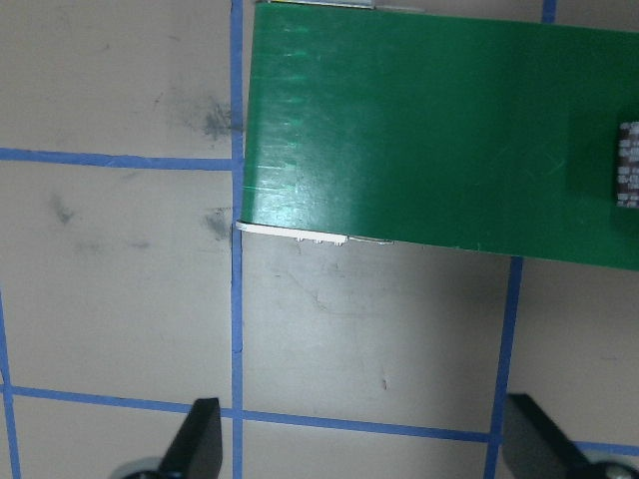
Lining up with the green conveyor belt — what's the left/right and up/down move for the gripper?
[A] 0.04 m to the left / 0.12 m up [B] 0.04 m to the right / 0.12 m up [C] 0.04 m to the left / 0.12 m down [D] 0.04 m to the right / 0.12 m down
[B] 0.04 m to the right / 0.12 m up
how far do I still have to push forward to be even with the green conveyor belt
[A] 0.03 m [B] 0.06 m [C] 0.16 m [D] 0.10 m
[C] 0.16 m
